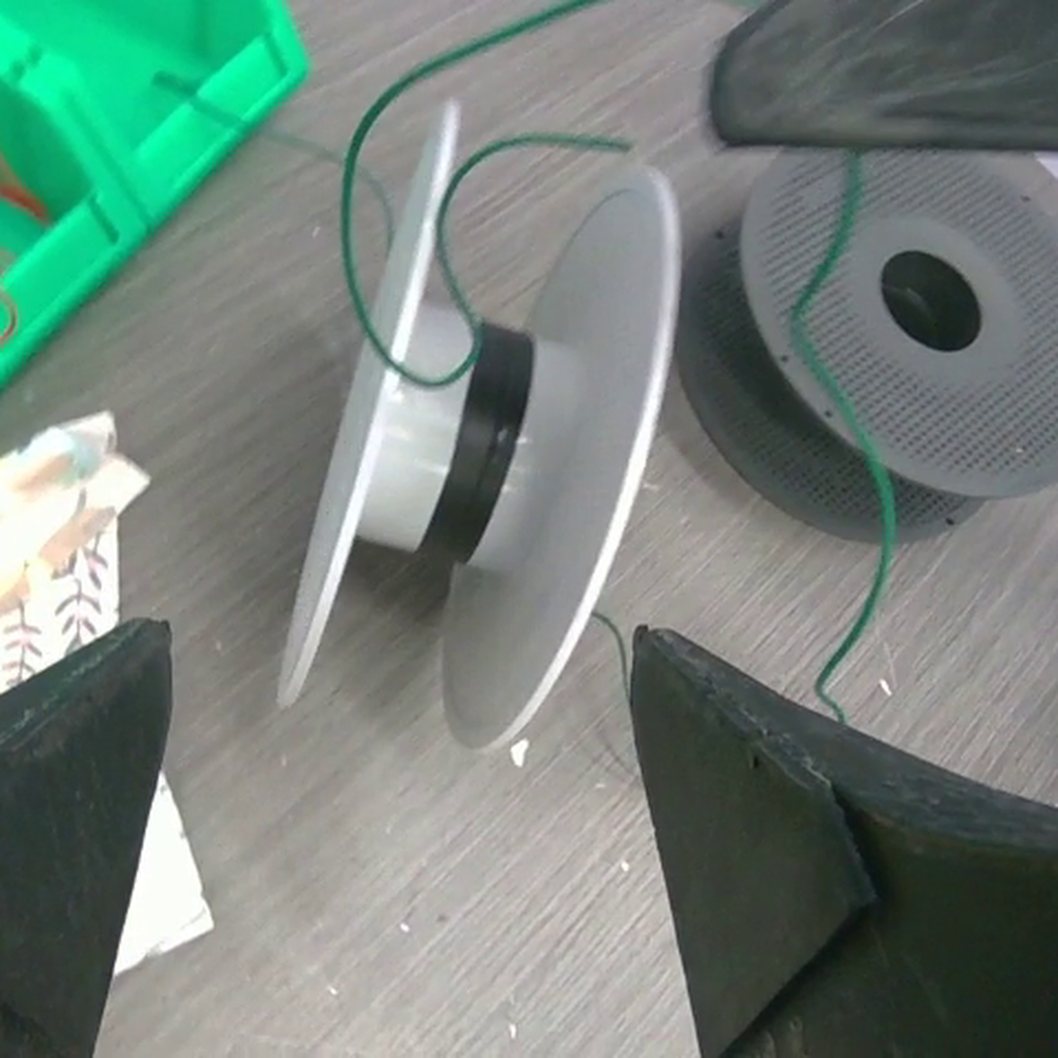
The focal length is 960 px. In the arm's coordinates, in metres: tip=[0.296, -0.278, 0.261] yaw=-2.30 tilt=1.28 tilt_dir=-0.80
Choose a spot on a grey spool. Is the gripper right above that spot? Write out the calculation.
Grey spool: pixel (962, 340)
Where the gripper would land: (268, 820)
Gap right in the image ≈ 0.313 m
Gap up in the image ≈ 0.220 m
Image right, in the arm's axes = (cos(yaw), sin(yaw)) = (cos(-2.30), sin(-2.30)) = (-0.666, -0.746)
Image up, in the arm's axes = (-sin(yaw), cos(yaw)) = (0.746, -0.666)
Move = gap right × image right + gap up × image up = 0.313 × (-0.666, -0.746) + 0.220 × (0.746, -0.666) = (-0.044, -0.380) m
Target = tip + move = (0.296, -0.278) + (-0.044, -0.380) = (0.252, -0.658) m
Length of the move = √((-0.044)² + (-0.380)²) = 0.383 m
Lined up (within 0.02 m)? 0.383 ≥ 0.02, so no
